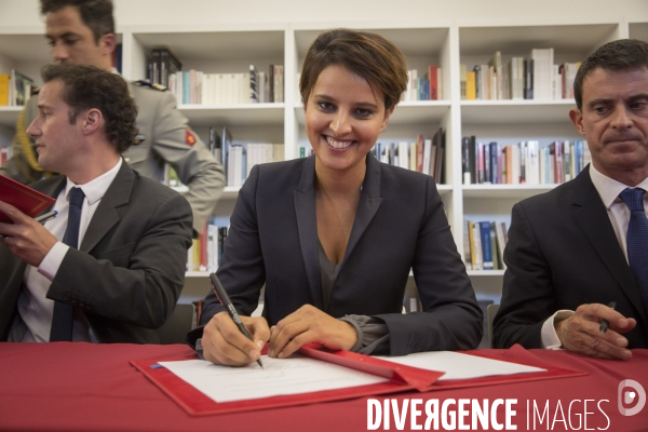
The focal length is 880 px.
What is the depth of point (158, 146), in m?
2.040
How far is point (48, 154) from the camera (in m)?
1.693
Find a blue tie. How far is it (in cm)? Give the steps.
Location: (72, 242)
Edge pixels: (59, 340), (77, 188)
Apparent span = sqrt((77 - 59)^2 + (340 - 188)^2) = 153 px
Actual span ≈ 26.1 cm
Depth = focal length * actual span / apparent span = 880 * 26.1 / 153 = 150.1 cm
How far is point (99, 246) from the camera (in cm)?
156.6
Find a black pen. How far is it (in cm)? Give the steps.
Location: (229, 307)
Edge pixels: (210, 274), (262, 366)
Apparent span = sqrt((262 - 210)^2 + (366 - 274)^2) = 106 px
Actual span ≈ 14.2 cm
Depth = focal length * actual span / apparent span = 880 * 14.2 / 106 = 117.9 cm
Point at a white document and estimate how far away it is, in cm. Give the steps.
Location: (268, 377)
Edge pixels: (160, 364), (387, 379)
Apparent span = sqrt((387 - 160)^2 + (379 - 364)^2) = 227 px
Actual span ≈ 26.3 cm
Depth = focal length * actual span / apparent span = 880 * 26.3 / 227 = 102.0 cm
